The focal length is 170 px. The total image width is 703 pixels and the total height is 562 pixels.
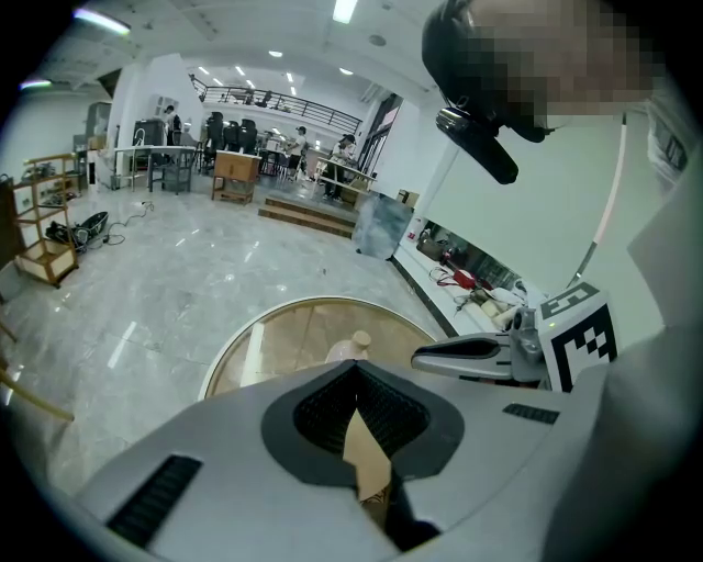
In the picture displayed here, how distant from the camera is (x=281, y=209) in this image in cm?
220.6

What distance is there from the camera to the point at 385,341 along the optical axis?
487mm

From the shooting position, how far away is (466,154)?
141.5 centimetres

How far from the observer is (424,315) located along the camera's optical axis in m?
1.44

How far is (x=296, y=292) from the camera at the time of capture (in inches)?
42.50

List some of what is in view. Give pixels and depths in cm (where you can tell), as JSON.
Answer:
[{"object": "round glass-topped table", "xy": [263, 328]}, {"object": "small container", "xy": [354, 343], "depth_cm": 25.5}, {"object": "wooden rack", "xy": [45, 266]}]

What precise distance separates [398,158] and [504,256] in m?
2.41

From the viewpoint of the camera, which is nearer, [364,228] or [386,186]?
[364,228]

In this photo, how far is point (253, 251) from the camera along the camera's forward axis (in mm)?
1270

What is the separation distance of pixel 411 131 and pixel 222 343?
359.4 centimetres

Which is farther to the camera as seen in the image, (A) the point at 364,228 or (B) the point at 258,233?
(A) the point at 364,228

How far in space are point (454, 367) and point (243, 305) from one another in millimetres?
983

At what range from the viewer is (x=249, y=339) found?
28.2 cm

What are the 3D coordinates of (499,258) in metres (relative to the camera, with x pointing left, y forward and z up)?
(-1.248, 1.141, 0.187)

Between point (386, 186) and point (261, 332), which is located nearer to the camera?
point (261, 332)

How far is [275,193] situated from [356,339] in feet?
9.23

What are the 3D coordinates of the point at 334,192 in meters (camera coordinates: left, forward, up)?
(0.404, 3.447, 1.964)

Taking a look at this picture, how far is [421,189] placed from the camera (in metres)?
1.88
